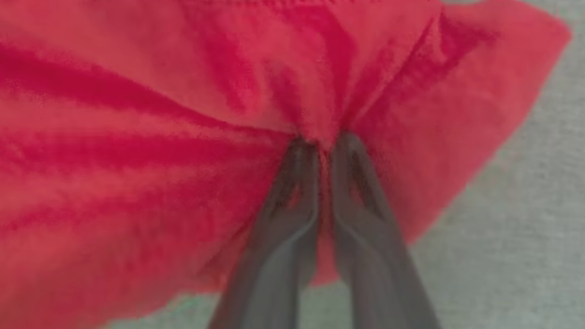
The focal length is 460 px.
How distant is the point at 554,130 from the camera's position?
114mm

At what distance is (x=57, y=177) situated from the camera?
0.352 ft

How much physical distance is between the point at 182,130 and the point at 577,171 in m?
0.103

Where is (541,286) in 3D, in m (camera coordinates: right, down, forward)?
(0.067, 0.033, 0.120)

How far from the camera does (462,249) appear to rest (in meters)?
0.119

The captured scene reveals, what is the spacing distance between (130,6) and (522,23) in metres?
0.096

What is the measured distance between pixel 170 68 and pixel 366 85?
0.047 meters

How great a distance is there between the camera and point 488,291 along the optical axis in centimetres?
12.1

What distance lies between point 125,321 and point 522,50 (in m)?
0.120

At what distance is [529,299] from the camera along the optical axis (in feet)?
0.396

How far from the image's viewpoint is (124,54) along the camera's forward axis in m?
0.109

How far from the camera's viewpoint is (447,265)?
4.72 inches

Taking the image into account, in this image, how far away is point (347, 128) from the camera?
4.43 inches

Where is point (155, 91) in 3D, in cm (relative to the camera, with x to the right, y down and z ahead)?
(-3.3, -1.8, 11.3)
